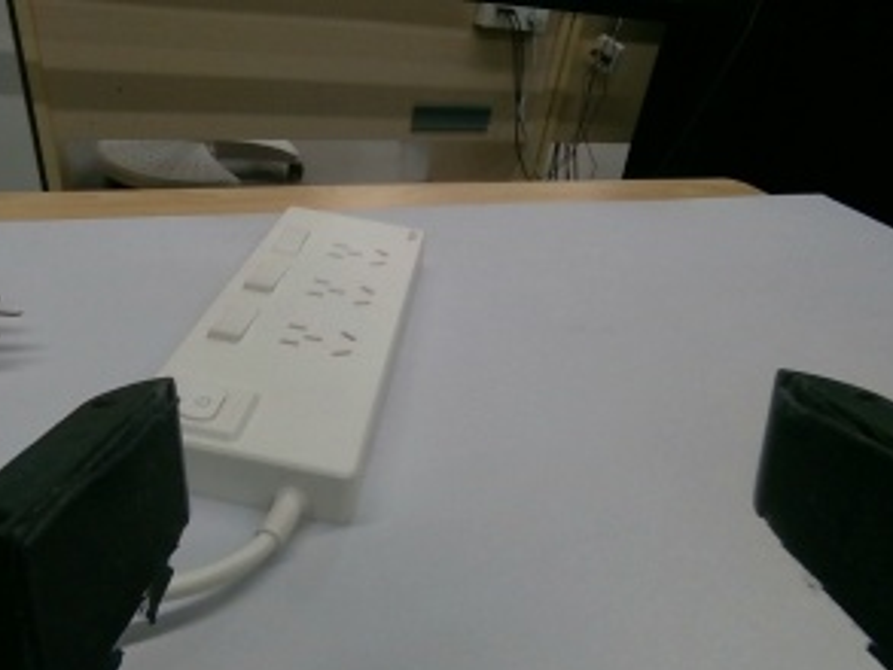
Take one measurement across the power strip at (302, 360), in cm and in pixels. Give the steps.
Actual size ≈ 8.7 cm
Edge pixels: (191, 332), (386, 382)
Size in the image = √((386 − 191)² + (382 − 332)²) = 201 px
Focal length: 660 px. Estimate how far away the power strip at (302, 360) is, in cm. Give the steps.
Depth = focal length × actual size / size in the image = 660 × 8.7 / 201 = 28.6 cm
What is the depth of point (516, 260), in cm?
44.4
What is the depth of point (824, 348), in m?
0.40
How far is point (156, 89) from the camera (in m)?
1.37
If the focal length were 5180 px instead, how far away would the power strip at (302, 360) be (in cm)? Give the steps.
Depth = focal length × actual size / size in the image = 5180 × 8.7 / 201 = 224.2 cm
